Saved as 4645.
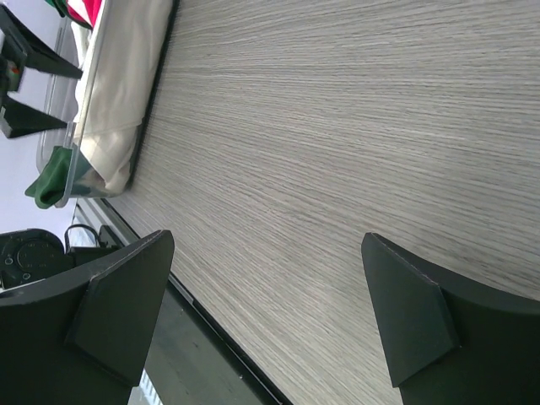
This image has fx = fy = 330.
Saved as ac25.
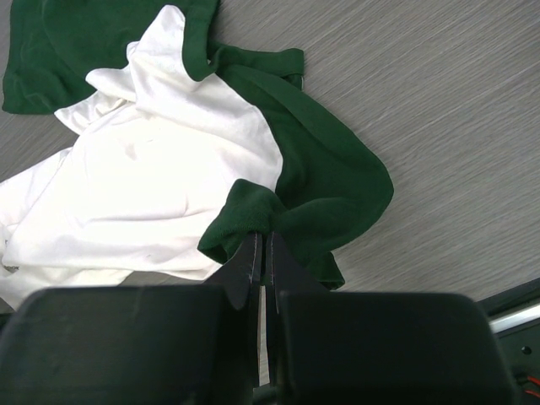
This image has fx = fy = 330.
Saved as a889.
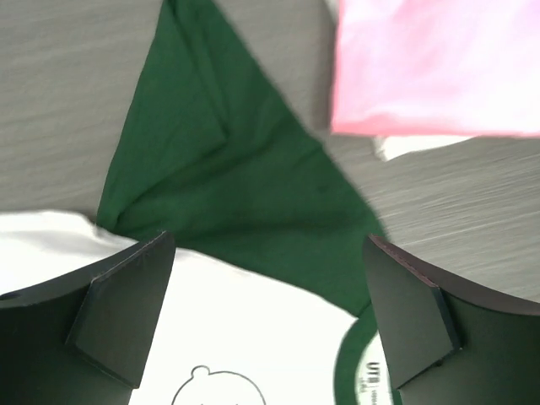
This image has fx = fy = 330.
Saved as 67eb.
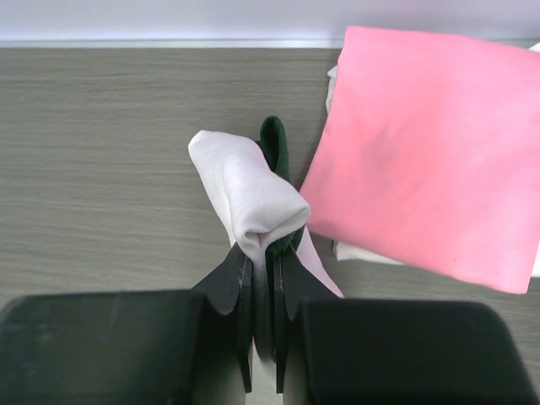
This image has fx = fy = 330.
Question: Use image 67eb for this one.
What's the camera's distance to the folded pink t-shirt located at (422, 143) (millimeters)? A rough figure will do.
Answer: 307 mm.

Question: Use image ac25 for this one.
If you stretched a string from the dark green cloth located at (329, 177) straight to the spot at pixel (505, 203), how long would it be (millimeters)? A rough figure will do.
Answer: 149 mm.

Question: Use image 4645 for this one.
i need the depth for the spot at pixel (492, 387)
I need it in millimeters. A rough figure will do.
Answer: 67 mm.

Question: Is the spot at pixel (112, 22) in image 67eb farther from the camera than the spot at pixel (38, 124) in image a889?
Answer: Yes.

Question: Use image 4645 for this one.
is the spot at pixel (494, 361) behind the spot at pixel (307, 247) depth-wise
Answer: No.

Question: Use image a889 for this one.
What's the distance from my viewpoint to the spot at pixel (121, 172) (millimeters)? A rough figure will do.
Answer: 285 mm.

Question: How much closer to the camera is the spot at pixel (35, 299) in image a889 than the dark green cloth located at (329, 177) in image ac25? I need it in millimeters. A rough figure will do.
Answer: 247 mm.

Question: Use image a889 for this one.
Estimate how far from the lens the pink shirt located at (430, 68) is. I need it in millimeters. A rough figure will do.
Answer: 278 mm.

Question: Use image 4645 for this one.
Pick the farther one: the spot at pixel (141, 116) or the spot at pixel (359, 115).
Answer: The spot at pixel (141, 116).

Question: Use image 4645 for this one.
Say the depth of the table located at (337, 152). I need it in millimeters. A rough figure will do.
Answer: 226 mm.

